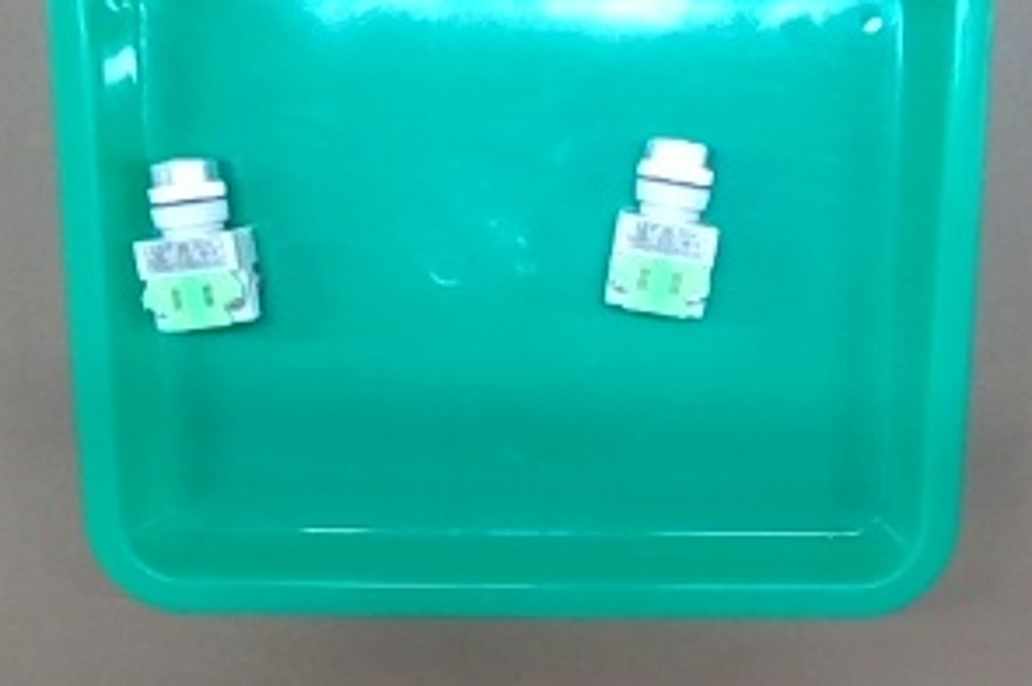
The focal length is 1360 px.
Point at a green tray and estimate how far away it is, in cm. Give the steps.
Position in the image: (428, 78)
Opposite edges: (65, 248), (974, 258)
Apparent span = sqrt((974 - 65)^2 + (258 - 248)^2) = 909 px
Physical span ≈ 33.0 cm
Distance from the camera = focal length * physical span / apparent span = 1360 * 33.0 / 909 = 49.4 cm
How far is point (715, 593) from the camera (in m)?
0.52
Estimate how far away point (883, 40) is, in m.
0.51
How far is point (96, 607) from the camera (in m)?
0.55
